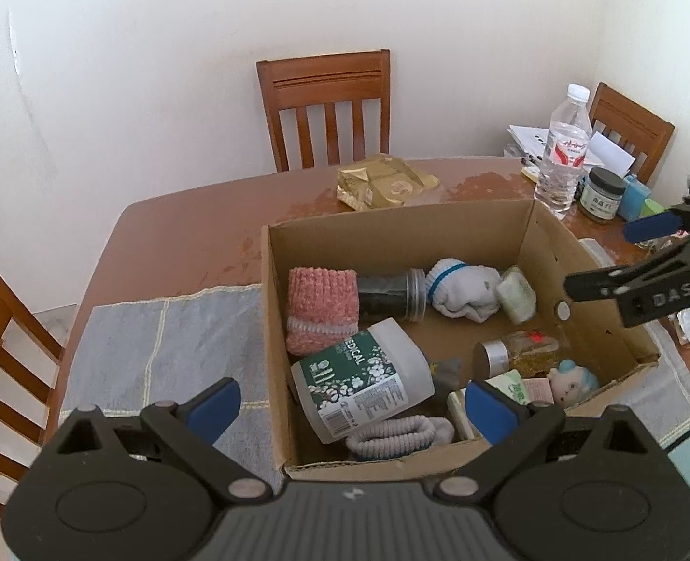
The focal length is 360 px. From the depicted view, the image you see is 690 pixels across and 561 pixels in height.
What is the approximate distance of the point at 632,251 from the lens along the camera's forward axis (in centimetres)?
45.2

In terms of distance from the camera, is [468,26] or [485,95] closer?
[468,26]

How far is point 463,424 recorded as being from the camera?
0.792 feet

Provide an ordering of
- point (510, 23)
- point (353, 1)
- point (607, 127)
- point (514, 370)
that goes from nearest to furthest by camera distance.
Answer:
point (514, 370) < point (353, 1) < point (510, 23) < point (607, 127)

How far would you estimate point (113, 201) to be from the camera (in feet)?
3.442

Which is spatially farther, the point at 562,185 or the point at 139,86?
the point at 139,86

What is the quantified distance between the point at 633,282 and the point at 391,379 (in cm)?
15.0

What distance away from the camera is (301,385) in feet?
0.748

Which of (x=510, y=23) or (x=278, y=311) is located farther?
(x=510, y=23)

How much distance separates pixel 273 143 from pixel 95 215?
715mm

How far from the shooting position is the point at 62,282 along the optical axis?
1204 millimetres

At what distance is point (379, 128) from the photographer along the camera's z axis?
1.059 meters

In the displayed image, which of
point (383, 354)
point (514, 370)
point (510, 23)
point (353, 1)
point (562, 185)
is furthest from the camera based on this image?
point (510, 23)

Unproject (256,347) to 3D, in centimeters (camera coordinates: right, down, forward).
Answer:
(-8.7, 6.5, 34.3)

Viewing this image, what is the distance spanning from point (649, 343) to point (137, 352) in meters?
0.492

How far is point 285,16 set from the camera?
79.5cm

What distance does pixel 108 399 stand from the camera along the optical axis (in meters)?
0.296

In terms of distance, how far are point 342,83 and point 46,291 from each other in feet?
4.904

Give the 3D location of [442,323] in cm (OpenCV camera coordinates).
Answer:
(10.0, 4.4, 35.9)

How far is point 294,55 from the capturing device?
88.5cm

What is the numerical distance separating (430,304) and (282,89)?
81.2 centimetres

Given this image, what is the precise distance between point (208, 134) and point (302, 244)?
87.1cm

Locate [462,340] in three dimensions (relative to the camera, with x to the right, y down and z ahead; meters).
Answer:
(0.118, 0.059, 0.344)
